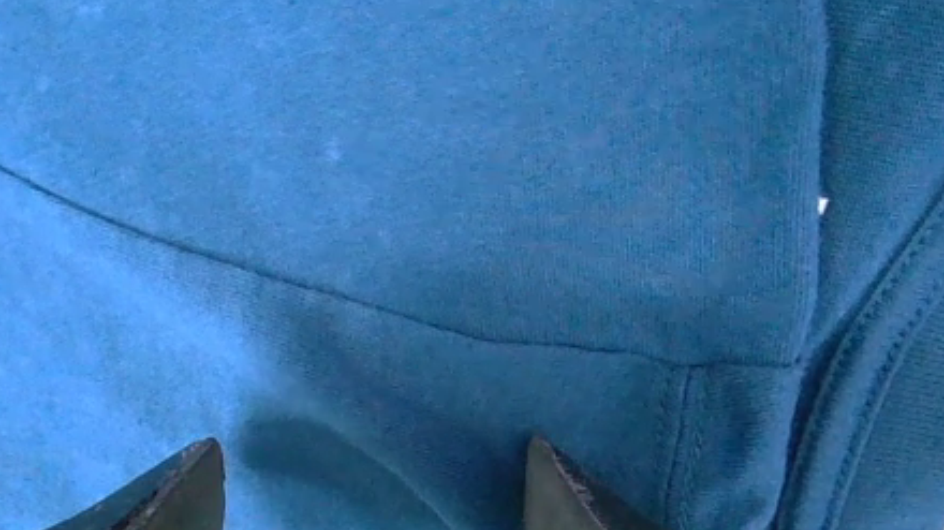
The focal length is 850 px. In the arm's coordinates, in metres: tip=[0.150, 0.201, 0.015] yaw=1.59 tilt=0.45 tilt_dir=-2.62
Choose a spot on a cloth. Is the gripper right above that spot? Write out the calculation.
Cloth: at (367, 170)
Spot straight below the gripper: (371, 464)
Offset right in the picture ≈ -0.001 m
Offset up in the picture ≈ 0.051 m
Picture right, in the arm's axes = (cos(yaw), sin(yaw)) = (cos(1.59), sin(1.59)) = (-0.019, 1.000)
Picture up, in the arm's axes = (-sin(yaw), cos(yaw)) = (-1.000, -0.019)
Move = offset right × picture right + offset up × picture up = -0.001 × (-0.019, 1.000) + 0.051 × (-1.000, -0.019) = (-0.051, -0.002) m
Target = tip + move = (0.150, 0.201) + (-0.051, -0.002) = (0.099, 0.199) m
Distance to move = √((-0.051)² + (-0.002)²) = 0.051 m
Lined up (within 0.02 m)? 0.051 ≥ 0.02, so no
